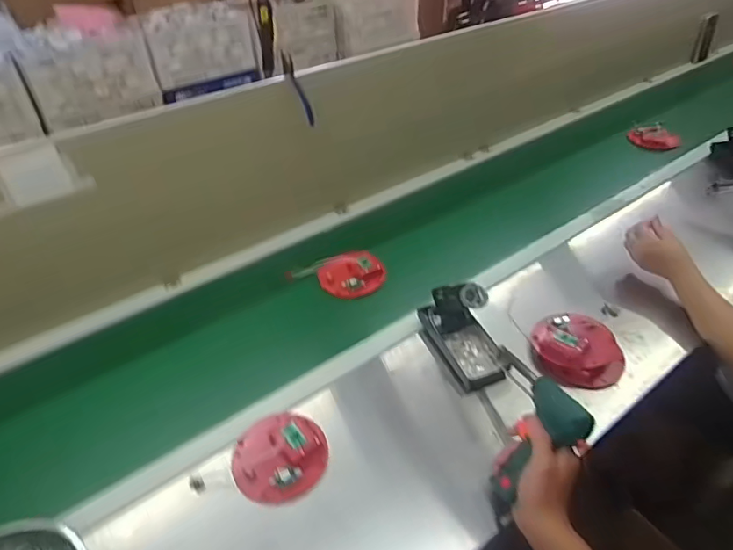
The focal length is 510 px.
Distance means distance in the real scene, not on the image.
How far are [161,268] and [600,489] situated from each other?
1.15m

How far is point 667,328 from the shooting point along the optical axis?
927 mm

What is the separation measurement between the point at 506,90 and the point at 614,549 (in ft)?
4.22

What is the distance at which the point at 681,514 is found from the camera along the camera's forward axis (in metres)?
1.16

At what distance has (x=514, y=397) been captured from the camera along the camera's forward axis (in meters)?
0.78

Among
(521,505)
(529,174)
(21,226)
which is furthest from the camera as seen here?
(529,174)

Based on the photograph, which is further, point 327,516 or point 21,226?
point 21,226

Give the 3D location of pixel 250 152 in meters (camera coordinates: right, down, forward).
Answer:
(-0.282, -0.300, 1.258)

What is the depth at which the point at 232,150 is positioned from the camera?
4.098 ft

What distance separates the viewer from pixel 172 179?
1223 mm

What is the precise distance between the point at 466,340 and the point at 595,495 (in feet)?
2.07

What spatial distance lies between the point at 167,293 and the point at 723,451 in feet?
3.87

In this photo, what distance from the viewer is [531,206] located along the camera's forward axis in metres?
1.70

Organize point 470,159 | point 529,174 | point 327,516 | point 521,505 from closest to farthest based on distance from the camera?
point 521,505, point 327,516, point 470,159, point 529,174

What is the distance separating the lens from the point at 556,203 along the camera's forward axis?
1.64m

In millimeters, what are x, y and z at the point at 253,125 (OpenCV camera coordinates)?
(-270, -359, 1232)

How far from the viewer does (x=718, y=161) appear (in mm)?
1206

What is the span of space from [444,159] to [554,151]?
1.583 feet

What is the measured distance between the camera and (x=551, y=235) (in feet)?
3.26

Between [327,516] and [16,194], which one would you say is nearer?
[327,516]

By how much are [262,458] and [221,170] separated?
0.81 metres

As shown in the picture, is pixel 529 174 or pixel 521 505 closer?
pixel 521 505

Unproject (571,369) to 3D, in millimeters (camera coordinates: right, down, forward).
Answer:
(310, 142, 758)
